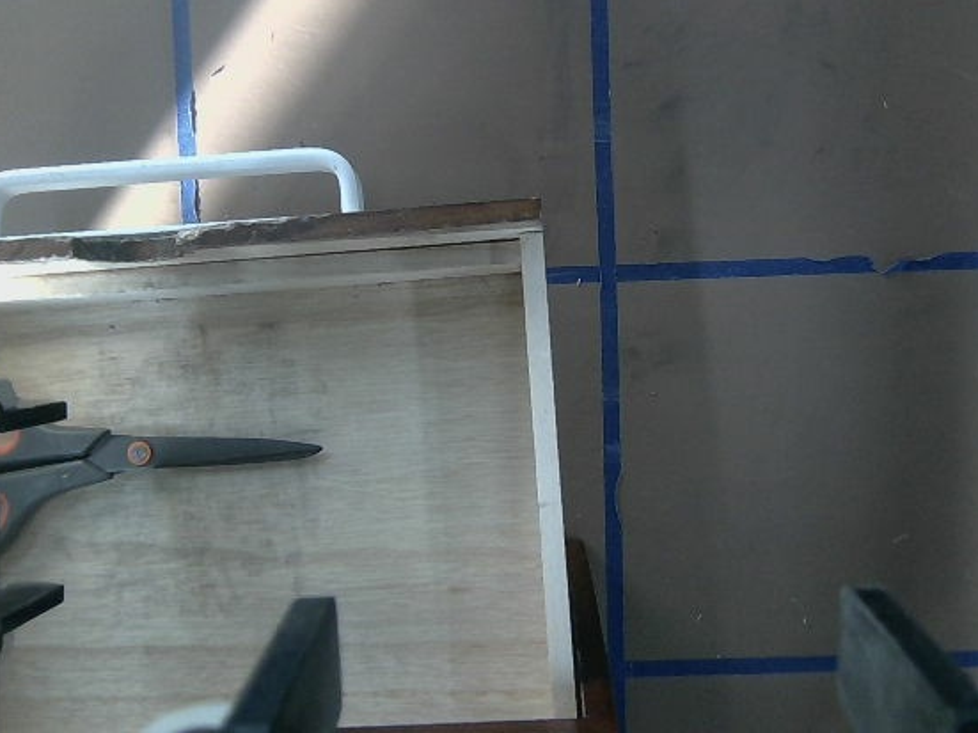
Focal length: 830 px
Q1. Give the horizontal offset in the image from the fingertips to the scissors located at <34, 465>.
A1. It comes to 22.8cm to the left.

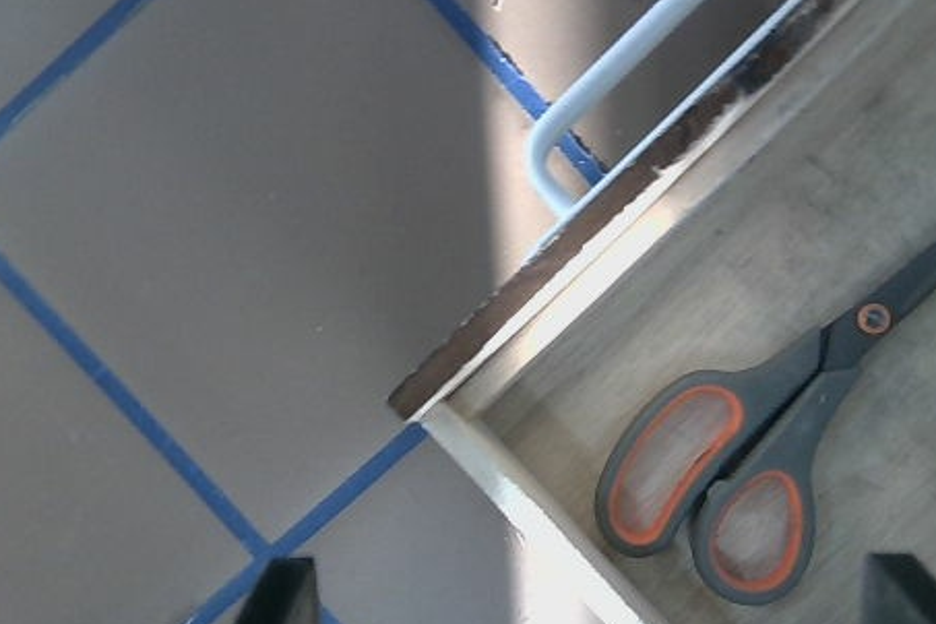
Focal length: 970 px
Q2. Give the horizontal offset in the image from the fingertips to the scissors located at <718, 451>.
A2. It comes to 5.0cm to the right.

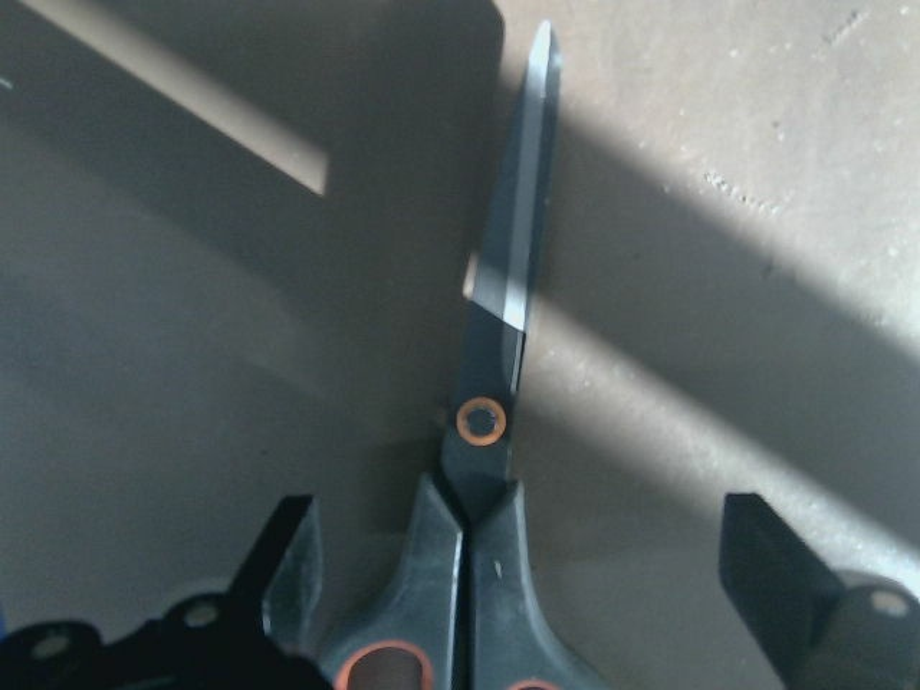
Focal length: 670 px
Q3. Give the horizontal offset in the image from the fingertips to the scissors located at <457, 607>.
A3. It comes to 1.4cm to the left.

